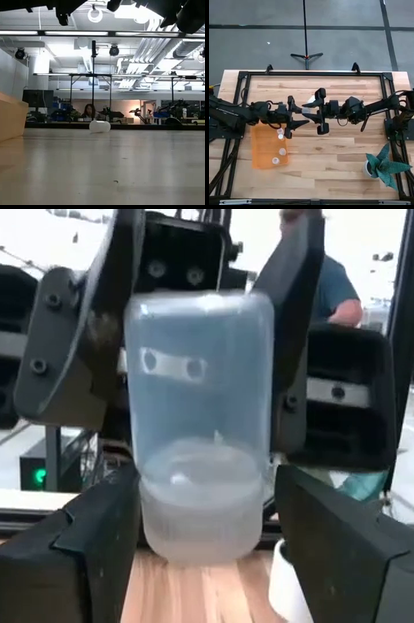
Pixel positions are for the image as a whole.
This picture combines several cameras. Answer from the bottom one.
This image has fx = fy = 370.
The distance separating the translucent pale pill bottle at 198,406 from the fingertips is 3.0 cm.
